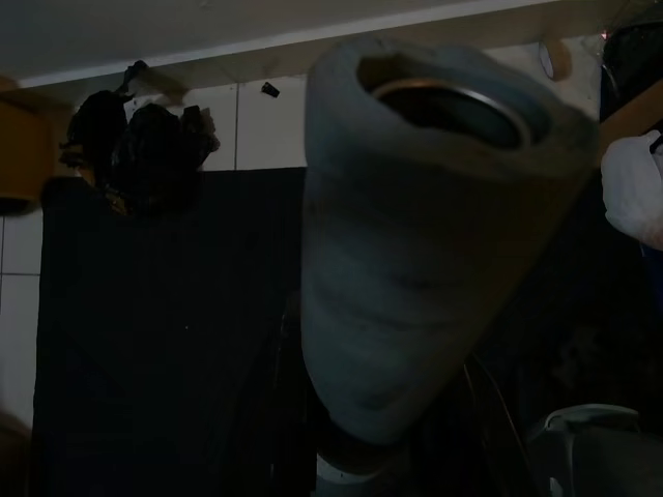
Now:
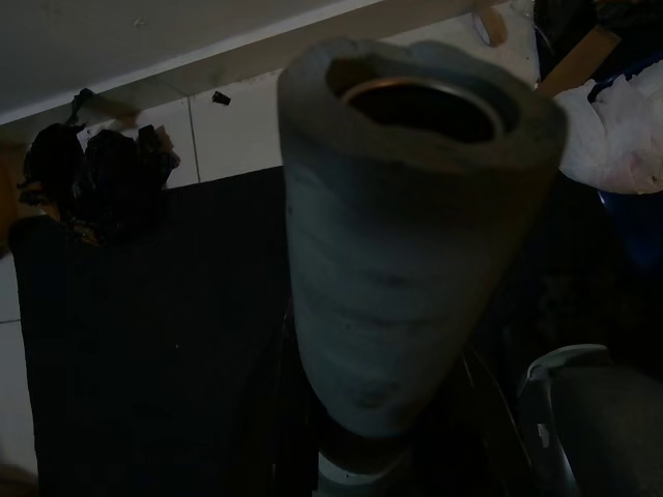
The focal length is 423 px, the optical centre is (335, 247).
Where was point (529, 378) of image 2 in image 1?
[547, 428]
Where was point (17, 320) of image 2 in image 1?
[36, 275]
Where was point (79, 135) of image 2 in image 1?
[126, 104]
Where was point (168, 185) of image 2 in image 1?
[203, 168]
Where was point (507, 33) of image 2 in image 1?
[572, 69]
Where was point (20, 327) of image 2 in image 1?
[38, 282]
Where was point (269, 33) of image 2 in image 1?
[330, 33]
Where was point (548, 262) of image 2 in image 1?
[576, 309]
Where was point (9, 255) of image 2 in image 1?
[39, 210]
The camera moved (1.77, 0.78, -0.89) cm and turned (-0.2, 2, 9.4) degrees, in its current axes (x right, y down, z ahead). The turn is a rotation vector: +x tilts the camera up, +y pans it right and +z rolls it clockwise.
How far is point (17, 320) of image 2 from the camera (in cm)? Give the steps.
Same point in image 1: (36, 275)
Lens distortion: small
Corrected for the turn = (36, 275) rotated by (0.2, -2, -9.4) degrees = (22, 325)
Disparity in x = 22 - 17 = 5 px, too small to triangulate
Estimated depth ≈ 88.7 cm
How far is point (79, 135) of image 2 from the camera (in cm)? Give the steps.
Same point in image 1: (126, 104)
Lens distortion: small
Corrected for the turn = (126, 104) rotated by (0.2, -2, -9.4) degrees = (86, 138)
Disparity in x = 86 - 79 = 7 px, too small to triangulate
Estimated depth ≈ 81.1 cm
